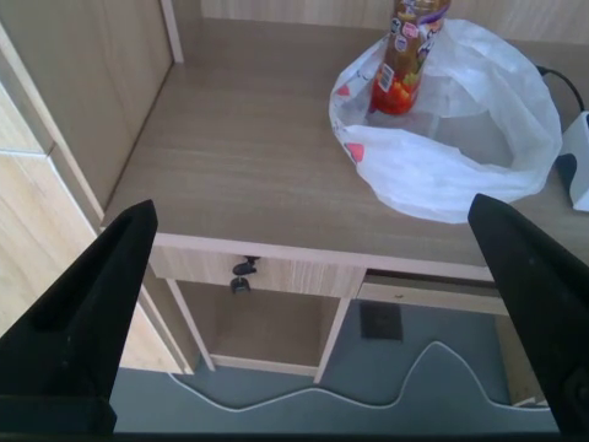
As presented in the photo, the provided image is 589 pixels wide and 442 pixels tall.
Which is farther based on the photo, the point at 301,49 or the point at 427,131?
the point at 301,49

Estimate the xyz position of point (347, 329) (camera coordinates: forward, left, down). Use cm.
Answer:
(113.2, -15.0, 30.4)

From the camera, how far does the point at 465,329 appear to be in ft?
3.780

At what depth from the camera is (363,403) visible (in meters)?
1.027

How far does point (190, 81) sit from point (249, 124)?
134 mm

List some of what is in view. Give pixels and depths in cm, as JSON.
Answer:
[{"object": "key", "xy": [241, 273], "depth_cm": 50.1}]

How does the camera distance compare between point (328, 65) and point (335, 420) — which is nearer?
point (328, 65)

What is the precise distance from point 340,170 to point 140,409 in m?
0.820

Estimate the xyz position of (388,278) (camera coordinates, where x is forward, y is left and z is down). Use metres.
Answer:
(0.553, -0.127, 0.078)

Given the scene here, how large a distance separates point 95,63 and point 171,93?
0.179 meters

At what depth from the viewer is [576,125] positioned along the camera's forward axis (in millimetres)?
529

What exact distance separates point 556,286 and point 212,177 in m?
0.452

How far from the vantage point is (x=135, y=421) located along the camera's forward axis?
0.959 metres

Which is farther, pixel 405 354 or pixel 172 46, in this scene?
pixel 405 354

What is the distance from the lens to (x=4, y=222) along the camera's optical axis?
1.556 ft

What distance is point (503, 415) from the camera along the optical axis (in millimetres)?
1034

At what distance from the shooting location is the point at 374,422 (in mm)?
1004

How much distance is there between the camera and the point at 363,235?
1.546 feet
